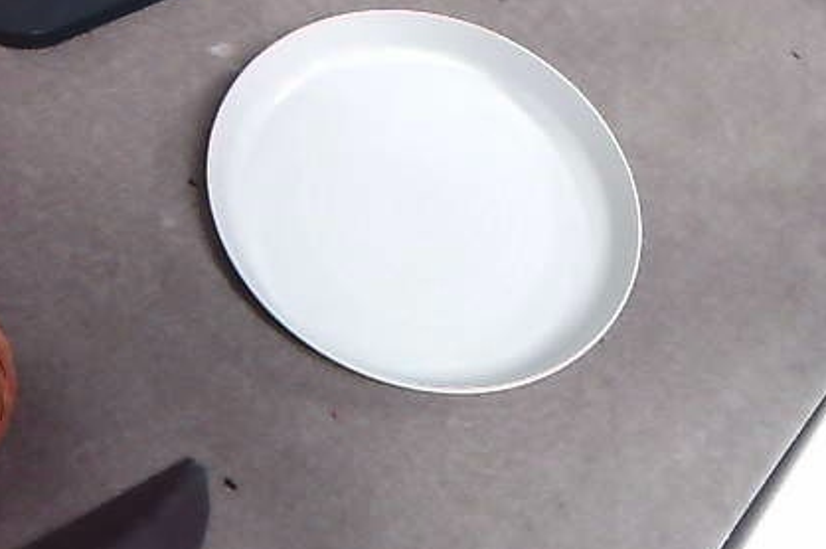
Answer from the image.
**Does the white round plate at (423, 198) lie left or right of the jaws? Answer in a sentence.**
Compared with the jaws, the white round plate is off to the left.

**Along the tool's pointing axis, how far past the tip is the white round plate? Answer in a sentence.**
Measured along the approach axis, the fingertips are short of the white round plate by 27.4 centimeters.

